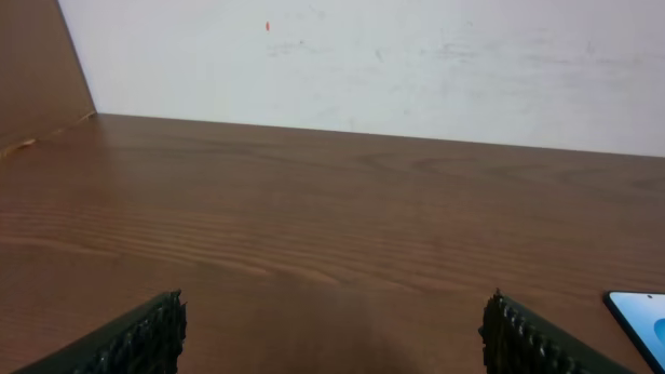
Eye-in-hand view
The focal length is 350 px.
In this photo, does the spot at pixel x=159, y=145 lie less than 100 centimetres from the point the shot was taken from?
yes
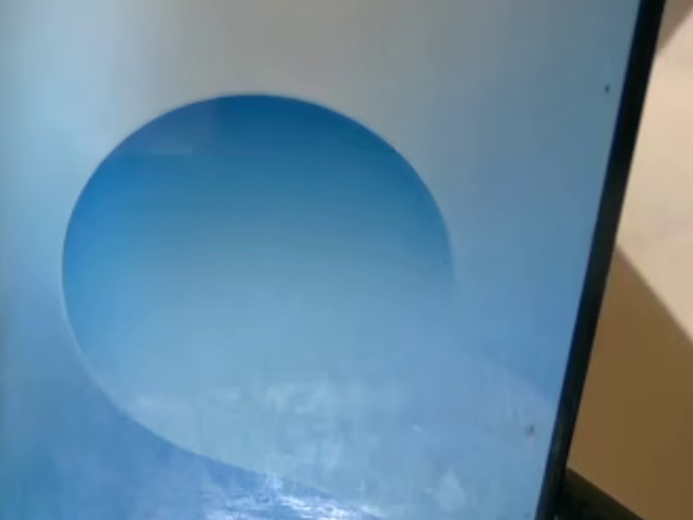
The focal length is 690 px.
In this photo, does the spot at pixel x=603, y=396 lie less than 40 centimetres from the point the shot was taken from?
no
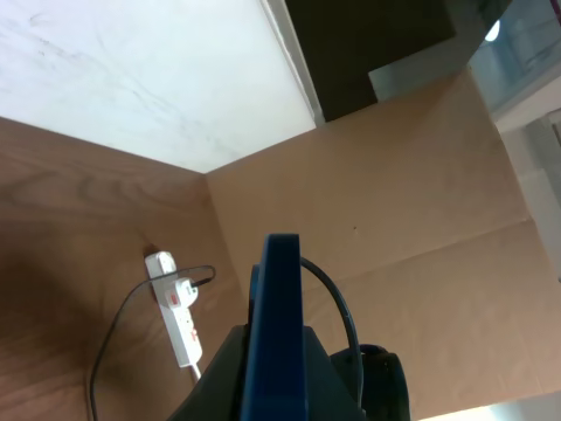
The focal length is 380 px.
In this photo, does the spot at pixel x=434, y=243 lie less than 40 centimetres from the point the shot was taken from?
no
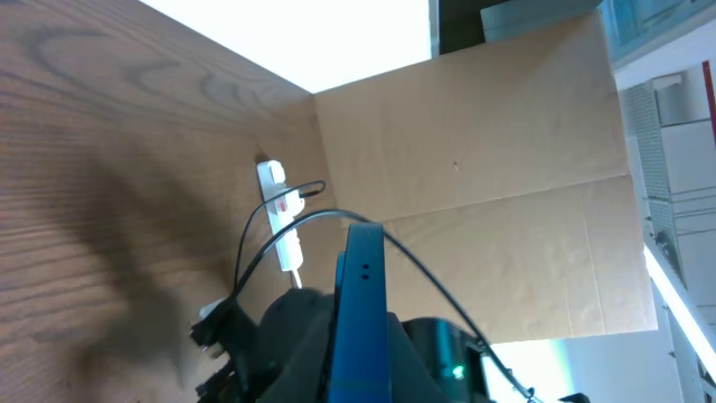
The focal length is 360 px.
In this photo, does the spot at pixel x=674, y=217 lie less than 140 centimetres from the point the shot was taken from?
no
